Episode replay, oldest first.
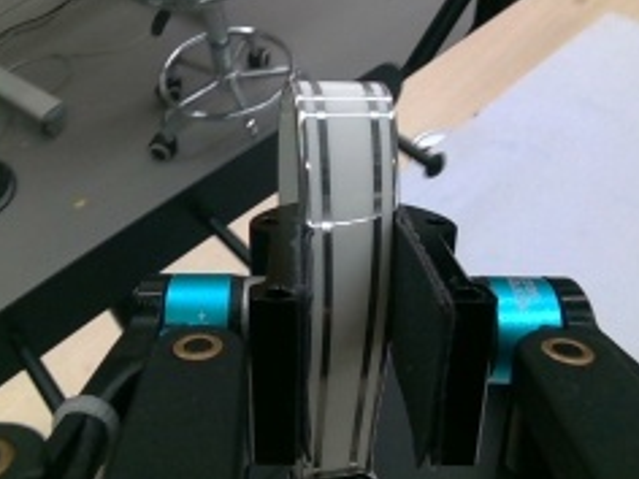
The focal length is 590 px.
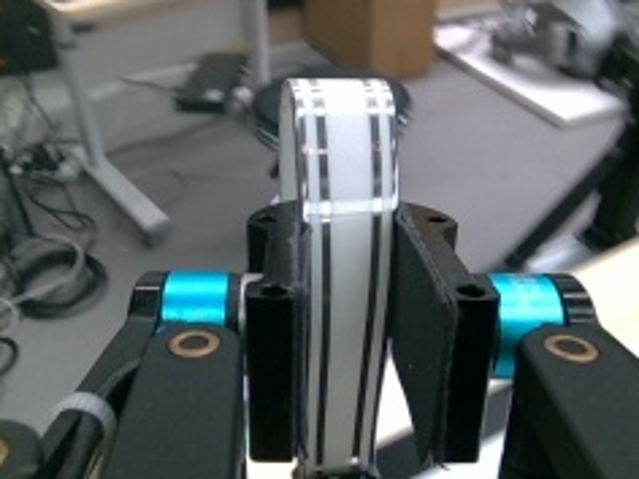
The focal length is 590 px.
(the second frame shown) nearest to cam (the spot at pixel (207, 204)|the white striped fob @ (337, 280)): the white striped fob @ (337, 280)
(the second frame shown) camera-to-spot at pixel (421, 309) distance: 3.3 inches
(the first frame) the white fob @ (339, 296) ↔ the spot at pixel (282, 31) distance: 64.1 inches
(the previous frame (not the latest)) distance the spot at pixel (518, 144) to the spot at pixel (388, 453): 10.0 inches
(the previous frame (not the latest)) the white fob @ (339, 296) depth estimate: 3.6 inches
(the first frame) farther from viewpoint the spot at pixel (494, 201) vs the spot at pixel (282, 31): the spot at pixel (282, 31)
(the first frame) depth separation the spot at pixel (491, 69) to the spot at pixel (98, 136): 34.6 inches
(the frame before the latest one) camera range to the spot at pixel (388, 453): 12.6 inches
